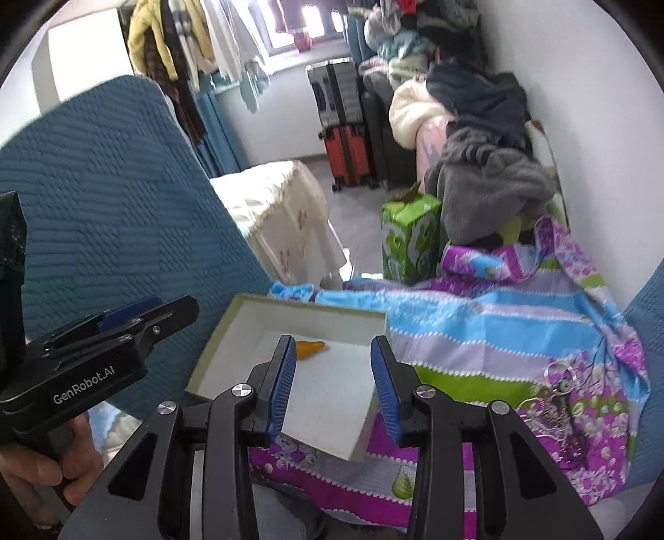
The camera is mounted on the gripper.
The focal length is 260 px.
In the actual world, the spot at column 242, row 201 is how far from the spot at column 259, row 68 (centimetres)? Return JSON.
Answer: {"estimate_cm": 129.6}
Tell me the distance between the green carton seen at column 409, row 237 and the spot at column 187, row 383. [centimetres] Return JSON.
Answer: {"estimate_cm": 66.5}
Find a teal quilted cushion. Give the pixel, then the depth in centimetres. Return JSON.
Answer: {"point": [125, 208], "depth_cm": 22.7}
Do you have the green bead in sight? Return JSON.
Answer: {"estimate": false}
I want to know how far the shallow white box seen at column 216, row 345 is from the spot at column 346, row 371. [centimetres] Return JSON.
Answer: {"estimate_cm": 20.1}
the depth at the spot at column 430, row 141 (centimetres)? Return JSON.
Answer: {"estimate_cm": 79.8}
